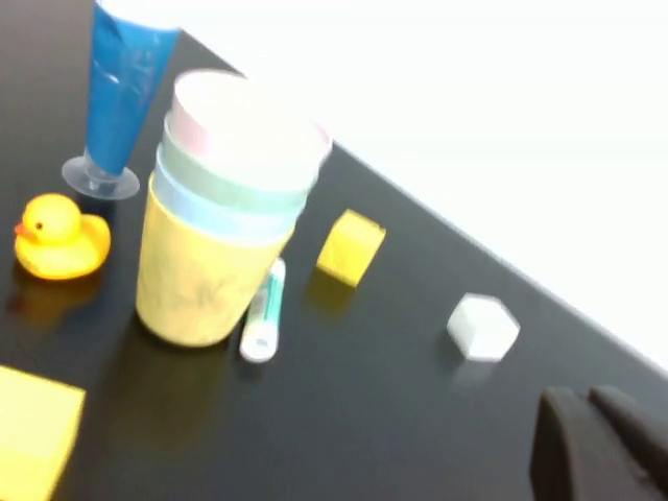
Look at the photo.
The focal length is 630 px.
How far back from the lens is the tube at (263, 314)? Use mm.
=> 344
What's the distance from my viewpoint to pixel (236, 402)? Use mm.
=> 308
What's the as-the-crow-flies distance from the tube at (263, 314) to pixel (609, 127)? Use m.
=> 0.323
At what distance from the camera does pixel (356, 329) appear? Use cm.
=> 38.3
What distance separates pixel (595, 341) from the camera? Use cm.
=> 48.3
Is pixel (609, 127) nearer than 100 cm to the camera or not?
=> yes
